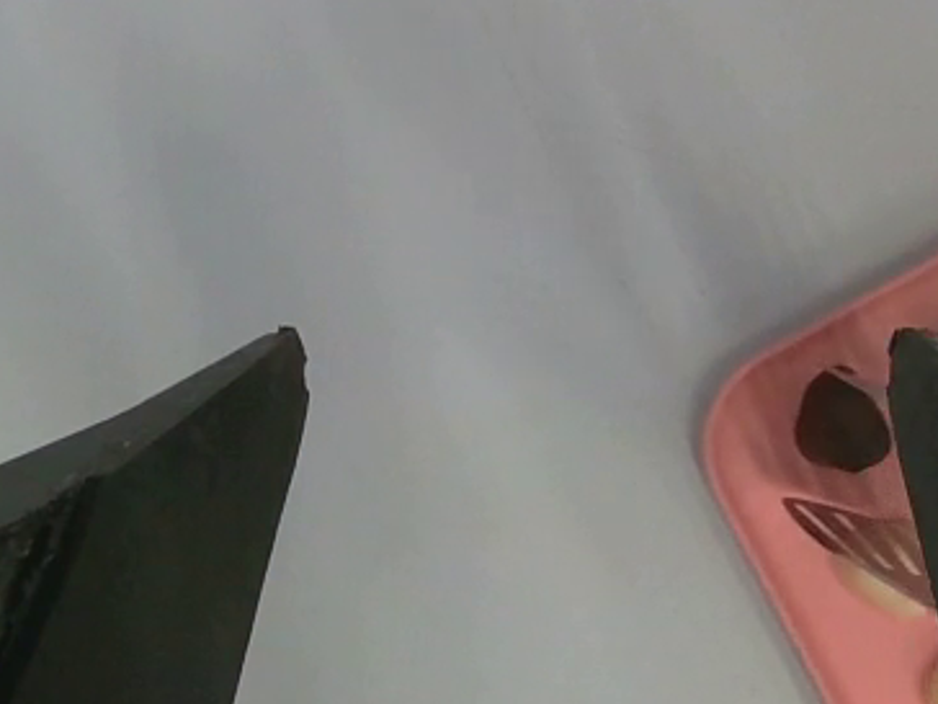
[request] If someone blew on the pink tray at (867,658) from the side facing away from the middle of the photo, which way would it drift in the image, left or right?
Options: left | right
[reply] left
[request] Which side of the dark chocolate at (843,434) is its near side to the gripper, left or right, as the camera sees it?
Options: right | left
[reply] left
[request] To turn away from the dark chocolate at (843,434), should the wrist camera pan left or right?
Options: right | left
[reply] left
